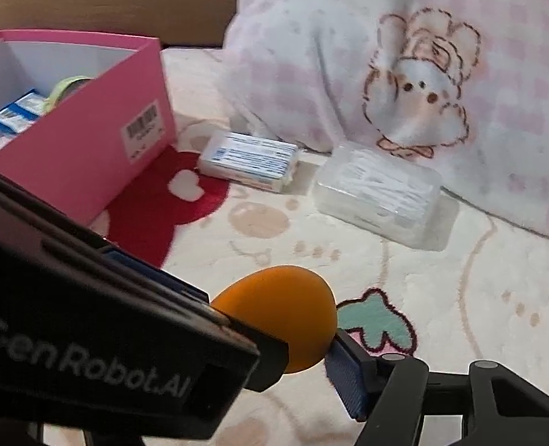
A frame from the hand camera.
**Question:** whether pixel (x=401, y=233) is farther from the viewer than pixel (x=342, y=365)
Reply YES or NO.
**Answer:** YES

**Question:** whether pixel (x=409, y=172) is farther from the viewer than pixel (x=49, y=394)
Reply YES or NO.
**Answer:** YES

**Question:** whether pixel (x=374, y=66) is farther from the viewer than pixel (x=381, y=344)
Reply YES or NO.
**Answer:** YES

